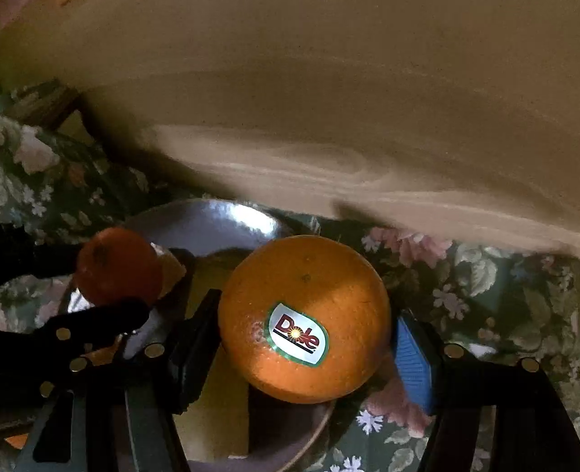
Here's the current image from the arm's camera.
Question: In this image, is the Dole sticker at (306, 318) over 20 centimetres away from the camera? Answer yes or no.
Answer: No.

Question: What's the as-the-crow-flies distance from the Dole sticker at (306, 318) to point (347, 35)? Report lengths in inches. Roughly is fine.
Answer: 5

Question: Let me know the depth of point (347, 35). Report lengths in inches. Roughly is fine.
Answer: 4

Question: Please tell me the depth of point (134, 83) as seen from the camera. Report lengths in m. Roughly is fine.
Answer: 0.17

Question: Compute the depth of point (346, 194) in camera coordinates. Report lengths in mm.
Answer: 194

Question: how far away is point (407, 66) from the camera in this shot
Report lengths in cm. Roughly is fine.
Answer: 11

